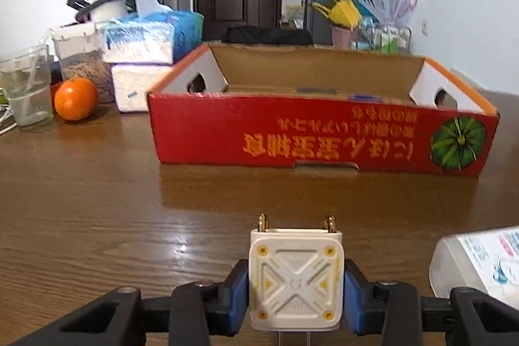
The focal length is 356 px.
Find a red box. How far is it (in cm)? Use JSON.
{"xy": [322, 144], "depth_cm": 31.4}
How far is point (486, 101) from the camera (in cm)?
31.6
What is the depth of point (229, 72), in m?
0.499
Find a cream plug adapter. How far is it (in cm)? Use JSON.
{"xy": [295, 282], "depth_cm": 12.4}
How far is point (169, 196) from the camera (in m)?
0.284
